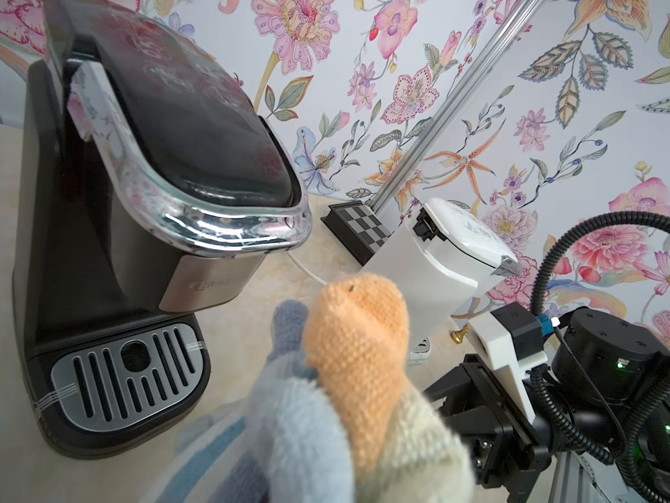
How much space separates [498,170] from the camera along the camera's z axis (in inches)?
27.53

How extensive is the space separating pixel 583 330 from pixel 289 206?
254 millimetres

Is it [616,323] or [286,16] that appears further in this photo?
[286,16]

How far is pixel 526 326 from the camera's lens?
0.20 m

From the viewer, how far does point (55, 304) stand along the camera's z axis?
0.697 feet

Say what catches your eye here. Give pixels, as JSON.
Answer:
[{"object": "cloth", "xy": [356, 348]}]

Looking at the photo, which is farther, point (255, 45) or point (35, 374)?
point (255, 45)

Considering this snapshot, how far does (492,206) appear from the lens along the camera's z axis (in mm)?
709

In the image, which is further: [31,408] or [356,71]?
[356,71]

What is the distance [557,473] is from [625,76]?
743 mm

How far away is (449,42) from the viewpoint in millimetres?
635

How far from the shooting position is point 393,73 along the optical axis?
2.040 feet

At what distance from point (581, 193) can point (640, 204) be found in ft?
0.32

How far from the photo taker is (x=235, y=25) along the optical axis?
1.392 feet

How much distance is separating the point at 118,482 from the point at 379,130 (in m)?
0.73

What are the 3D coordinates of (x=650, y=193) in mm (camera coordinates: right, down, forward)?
(612, -106, 509)

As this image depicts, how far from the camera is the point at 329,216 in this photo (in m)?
0.65

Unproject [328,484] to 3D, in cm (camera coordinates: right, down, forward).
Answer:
(-0.1, 3.2, 4.2)
